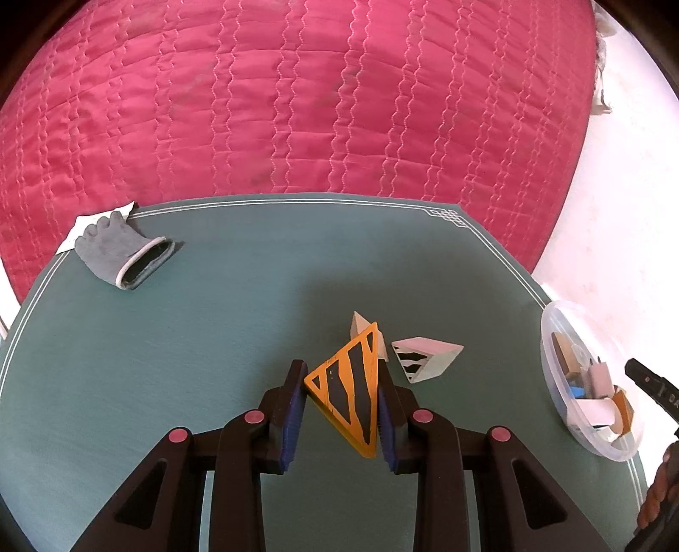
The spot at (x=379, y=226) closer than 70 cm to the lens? Yes.
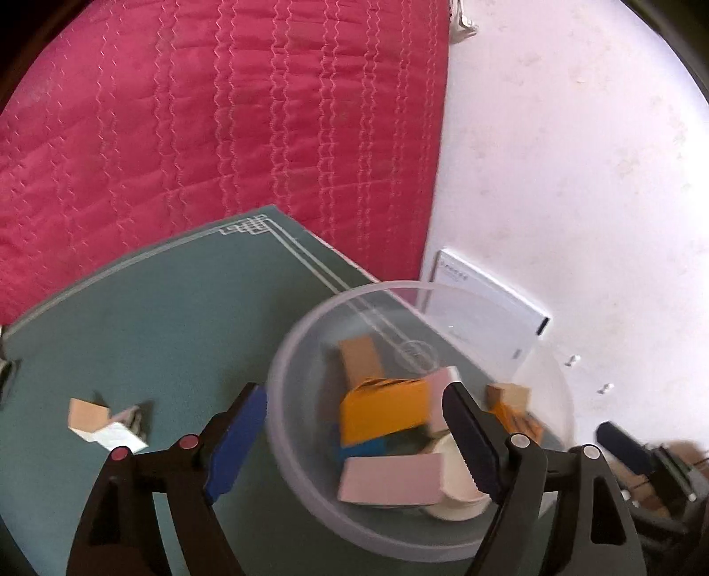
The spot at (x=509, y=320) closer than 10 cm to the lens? No.
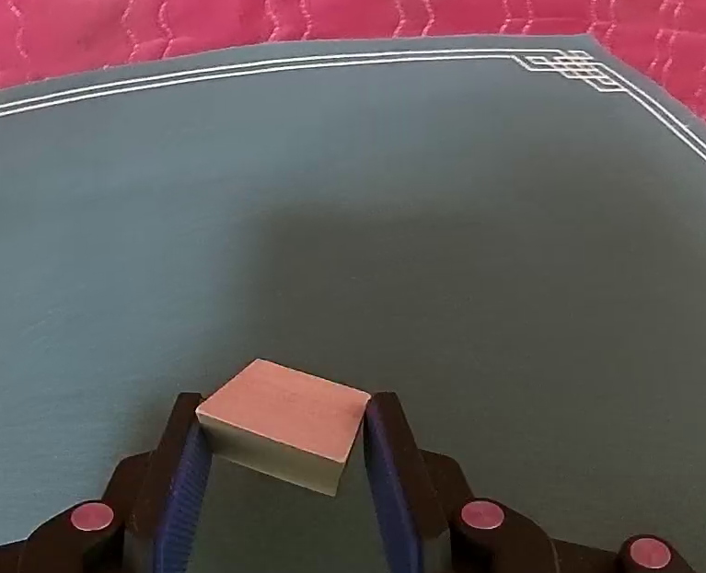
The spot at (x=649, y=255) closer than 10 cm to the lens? No.
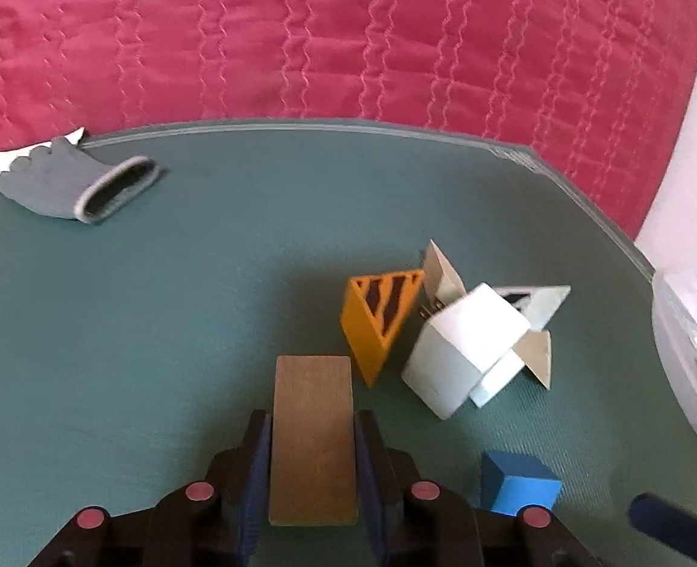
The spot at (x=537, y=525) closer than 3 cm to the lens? No.
